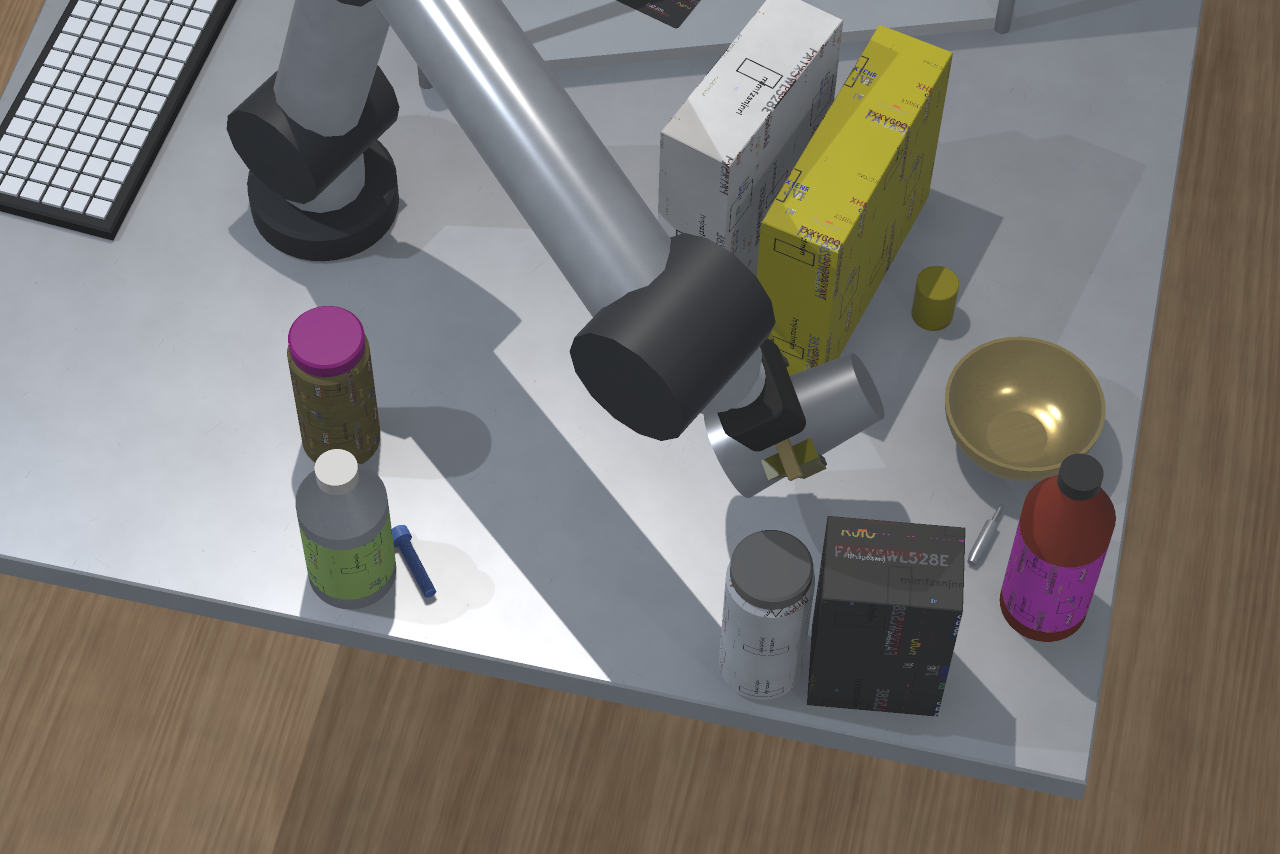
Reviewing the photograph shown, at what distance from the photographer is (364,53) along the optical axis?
6.304ft

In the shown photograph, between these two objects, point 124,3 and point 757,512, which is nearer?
point 757,512

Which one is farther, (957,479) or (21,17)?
(21,17)

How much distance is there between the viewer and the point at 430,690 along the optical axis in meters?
2.943

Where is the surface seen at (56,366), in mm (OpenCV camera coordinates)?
(-454, -47, 2076)

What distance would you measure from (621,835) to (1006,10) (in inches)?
41.22

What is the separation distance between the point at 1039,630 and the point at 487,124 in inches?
22.15

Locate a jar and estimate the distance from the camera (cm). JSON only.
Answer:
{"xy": [766, 614], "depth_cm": 181.7}

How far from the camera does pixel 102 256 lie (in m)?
2.133

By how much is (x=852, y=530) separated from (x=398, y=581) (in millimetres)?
362

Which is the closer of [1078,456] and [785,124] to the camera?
[1078,456]

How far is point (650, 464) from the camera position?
203.5cm

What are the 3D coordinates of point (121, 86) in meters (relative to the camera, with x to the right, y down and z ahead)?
(-0.429, -0.282, 2.206)

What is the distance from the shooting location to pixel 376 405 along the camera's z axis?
200.0 cm

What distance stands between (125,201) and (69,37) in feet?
0.592

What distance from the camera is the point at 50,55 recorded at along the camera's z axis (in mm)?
2223

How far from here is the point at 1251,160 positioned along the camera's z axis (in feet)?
11.024

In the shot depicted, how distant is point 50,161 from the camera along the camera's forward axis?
2.163 metres
